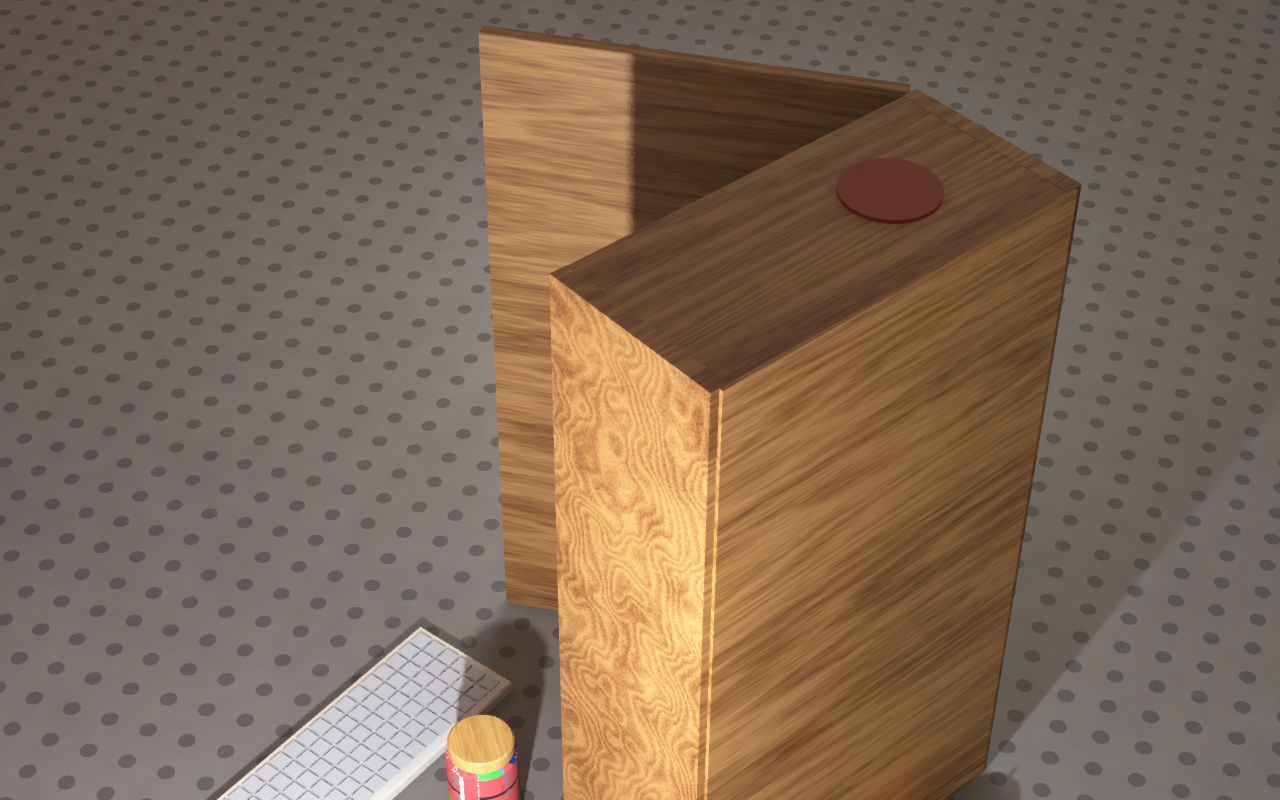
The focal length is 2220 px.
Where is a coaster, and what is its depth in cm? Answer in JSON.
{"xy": [890, 190], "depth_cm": 176.1}
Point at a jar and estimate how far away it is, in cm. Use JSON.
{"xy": [482, 760], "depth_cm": 210.0}
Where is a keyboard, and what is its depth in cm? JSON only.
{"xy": [379, 727], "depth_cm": 226.1}
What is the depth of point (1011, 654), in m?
2.360
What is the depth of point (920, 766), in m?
2.129
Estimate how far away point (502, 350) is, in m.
2.179
